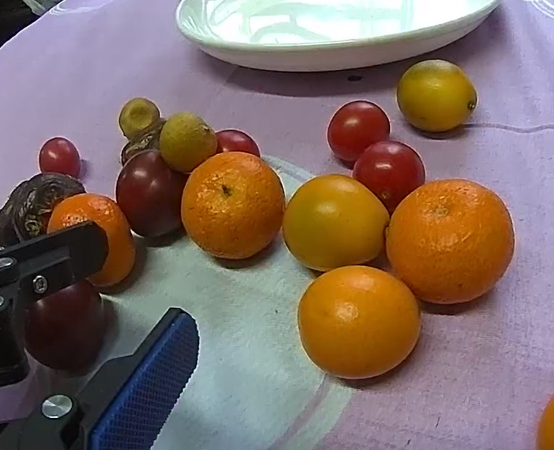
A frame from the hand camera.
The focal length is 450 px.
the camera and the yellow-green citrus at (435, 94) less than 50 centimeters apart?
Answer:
Yep
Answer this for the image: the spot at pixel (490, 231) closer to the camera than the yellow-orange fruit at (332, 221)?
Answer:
Yep
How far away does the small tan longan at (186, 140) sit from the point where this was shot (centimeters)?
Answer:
Maybe 18.7 centimeters.
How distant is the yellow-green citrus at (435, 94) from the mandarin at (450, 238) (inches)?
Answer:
About 3.9 inches apart.
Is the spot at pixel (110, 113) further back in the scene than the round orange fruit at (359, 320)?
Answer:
Yep
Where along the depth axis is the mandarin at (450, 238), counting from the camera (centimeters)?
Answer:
Close to 13.5 centimeters.
